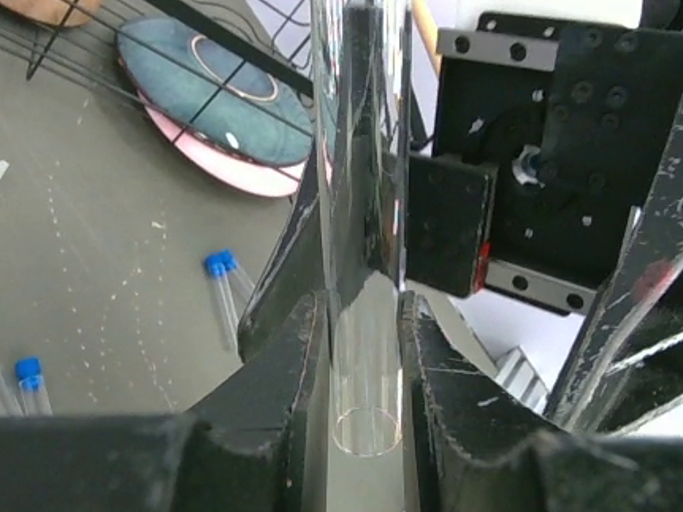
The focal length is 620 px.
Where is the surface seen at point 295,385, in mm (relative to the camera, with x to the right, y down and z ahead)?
(-7, 19, 92)

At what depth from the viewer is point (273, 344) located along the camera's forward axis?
111 mm

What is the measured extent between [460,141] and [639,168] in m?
0.06

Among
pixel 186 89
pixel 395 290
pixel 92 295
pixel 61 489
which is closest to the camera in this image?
pixel 61 489

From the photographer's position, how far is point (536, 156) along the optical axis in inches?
7.98

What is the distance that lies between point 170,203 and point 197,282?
0.08 metres

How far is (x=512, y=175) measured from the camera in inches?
8.28

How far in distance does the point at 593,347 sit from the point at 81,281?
376mm

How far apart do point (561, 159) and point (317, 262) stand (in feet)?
0.27

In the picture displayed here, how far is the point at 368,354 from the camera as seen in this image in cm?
13.8

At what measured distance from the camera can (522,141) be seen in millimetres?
205

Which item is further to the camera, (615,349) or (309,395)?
(615,349)

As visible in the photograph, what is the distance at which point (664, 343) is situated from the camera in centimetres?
16.6

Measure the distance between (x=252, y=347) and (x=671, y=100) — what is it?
0.14 m

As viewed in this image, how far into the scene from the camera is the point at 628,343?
0.534 ft

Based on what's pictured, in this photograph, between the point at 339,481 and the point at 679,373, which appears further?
the point at 339,481

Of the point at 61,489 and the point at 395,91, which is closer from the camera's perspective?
the point at 61,489

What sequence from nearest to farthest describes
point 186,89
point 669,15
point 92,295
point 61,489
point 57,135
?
point 61,489 → point 669,15 → point 92,295 → point 57,135 → point 186,89

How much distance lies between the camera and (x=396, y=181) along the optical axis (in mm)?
130

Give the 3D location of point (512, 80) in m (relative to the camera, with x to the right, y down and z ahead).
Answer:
(0.057, -0.058, 0.201)

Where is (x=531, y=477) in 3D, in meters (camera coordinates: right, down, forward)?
(0.010, 0.012, 0.033)

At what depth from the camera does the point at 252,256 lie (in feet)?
1.85

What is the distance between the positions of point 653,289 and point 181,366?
371 millimetres
